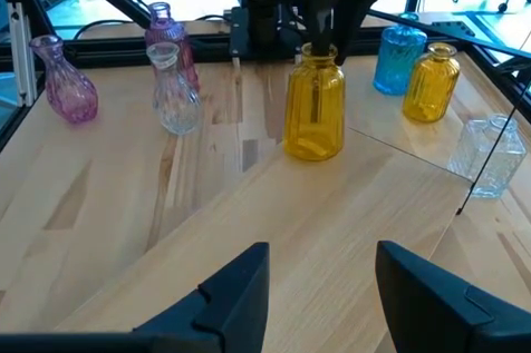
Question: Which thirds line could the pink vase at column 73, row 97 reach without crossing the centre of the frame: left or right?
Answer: Left.

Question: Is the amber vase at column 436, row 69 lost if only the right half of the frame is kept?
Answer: No.

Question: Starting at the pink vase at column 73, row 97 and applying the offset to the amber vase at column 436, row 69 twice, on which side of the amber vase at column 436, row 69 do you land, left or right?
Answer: Right.

